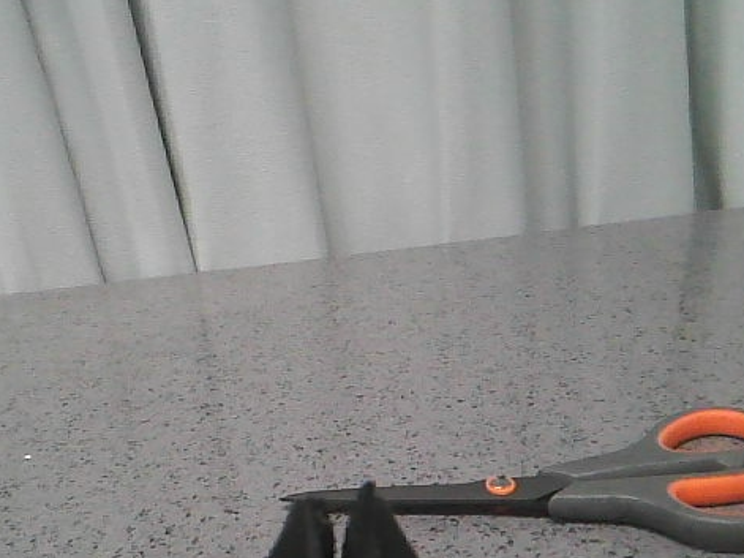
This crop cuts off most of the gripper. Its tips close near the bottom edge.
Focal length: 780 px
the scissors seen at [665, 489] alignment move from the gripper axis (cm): 11.3 to the right and 7.1 down
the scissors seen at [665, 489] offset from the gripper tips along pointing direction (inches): 5.2
